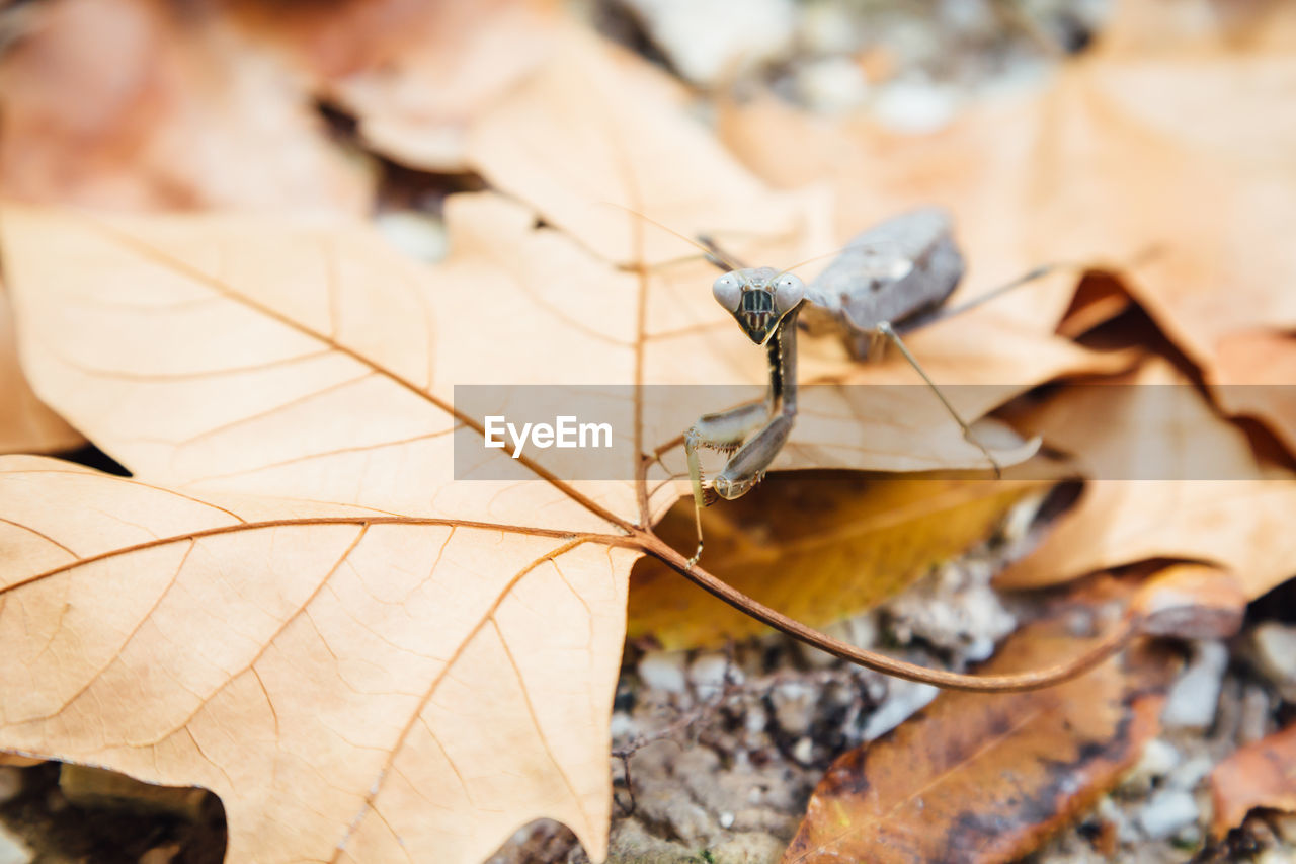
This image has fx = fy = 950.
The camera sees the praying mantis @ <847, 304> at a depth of 3.0 inches.
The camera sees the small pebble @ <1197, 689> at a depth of 2.9 inches.
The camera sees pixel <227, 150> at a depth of 3.8 inches.
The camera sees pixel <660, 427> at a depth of 2.6 inches.
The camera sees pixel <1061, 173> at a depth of 3.8 inches.
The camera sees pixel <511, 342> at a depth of 2.8 inches.
